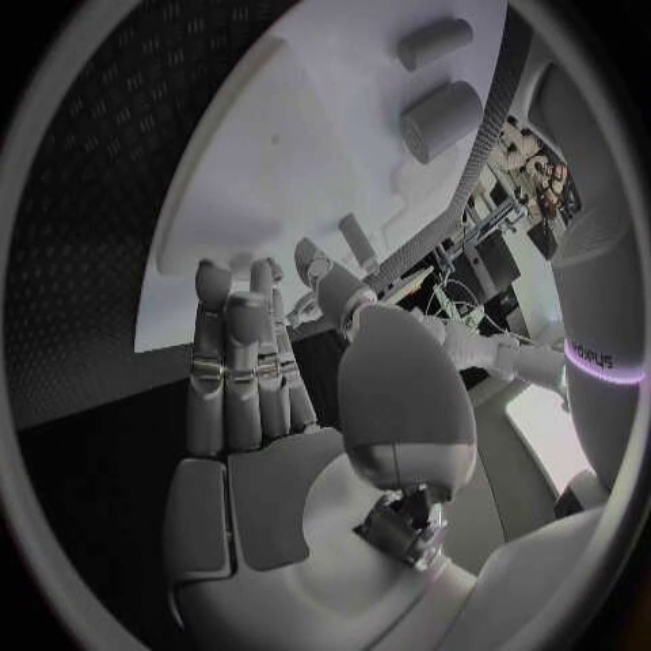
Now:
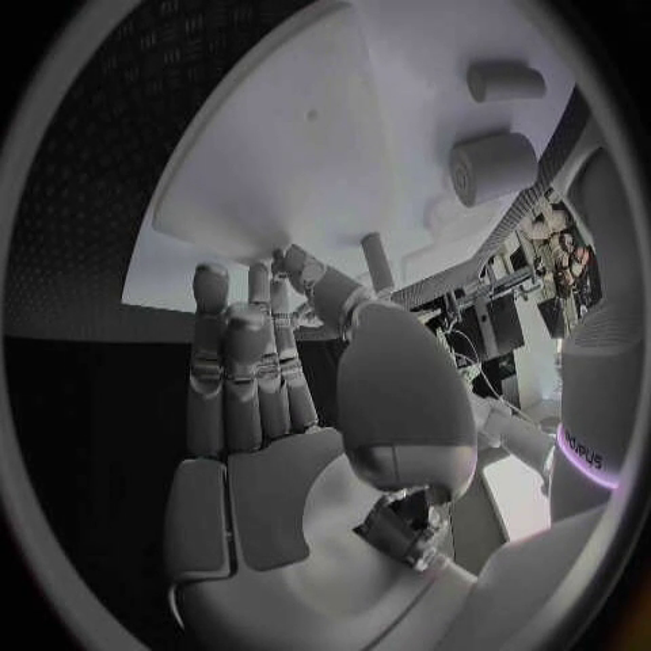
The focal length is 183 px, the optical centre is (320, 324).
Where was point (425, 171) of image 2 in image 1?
[380, 146]
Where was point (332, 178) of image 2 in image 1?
[302, 181]
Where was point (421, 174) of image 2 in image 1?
[377, 150]
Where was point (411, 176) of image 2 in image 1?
[369, 155]
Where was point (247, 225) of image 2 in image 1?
[240, 243]
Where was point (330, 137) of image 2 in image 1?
[293, 151]
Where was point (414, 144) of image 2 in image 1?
[365, 128]
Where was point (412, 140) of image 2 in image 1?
[363, 125]
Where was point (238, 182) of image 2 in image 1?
[227, 210]
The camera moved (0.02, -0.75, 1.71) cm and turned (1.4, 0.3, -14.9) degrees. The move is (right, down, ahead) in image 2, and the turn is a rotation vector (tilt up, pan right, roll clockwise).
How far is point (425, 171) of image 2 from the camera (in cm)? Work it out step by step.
Same point in image 1: (380, 146)
Lens distortion: too large to triangulate
Estimated depth ≈ 9.7 cm
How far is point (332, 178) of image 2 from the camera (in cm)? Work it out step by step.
Same point in image 1: (302, 181)
Lens distortion: too large to triangulate
Estimated depth ≈ 8.3 cm
